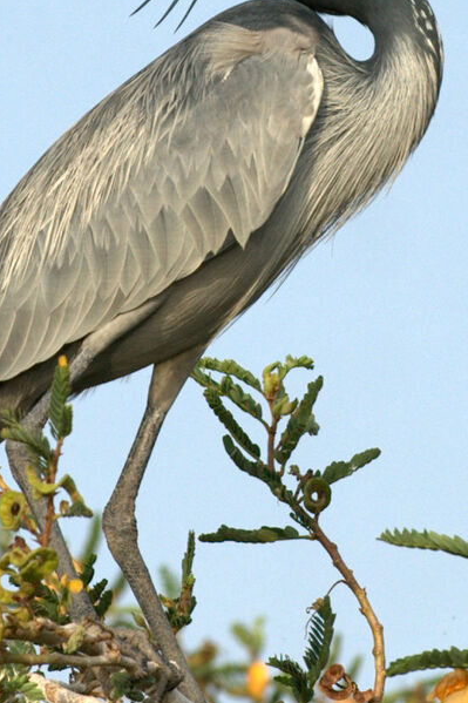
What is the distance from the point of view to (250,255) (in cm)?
1077

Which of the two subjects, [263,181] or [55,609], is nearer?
[55,609]

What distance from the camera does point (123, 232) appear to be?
1088 centimetres

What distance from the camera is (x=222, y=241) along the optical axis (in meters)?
10.5

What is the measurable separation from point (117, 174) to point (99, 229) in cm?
26

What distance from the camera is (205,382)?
7.85m

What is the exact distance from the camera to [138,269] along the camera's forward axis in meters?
10.7

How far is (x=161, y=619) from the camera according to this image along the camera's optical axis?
391 inches

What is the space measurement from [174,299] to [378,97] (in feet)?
3.99

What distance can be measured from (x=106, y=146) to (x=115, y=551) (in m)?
1.73

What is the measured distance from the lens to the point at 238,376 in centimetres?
753

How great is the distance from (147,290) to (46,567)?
5.41 meters

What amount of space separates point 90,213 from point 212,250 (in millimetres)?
760

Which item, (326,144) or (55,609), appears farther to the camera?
(326,144)

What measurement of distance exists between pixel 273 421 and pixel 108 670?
79 centimetres

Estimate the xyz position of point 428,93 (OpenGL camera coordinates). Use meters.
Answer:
(0.77, 1.02, -11.67)

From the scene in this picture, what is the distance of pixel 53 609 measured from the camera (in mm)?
5711

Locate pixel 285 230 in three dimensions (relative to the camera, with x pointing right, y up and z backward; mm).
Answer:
(191, 446, -10935)

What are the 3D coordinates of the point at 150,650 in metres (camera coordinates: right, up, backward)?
(-0.21, -0.74, -7.37)

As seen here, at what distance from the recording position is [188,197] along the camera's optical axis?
10735mm
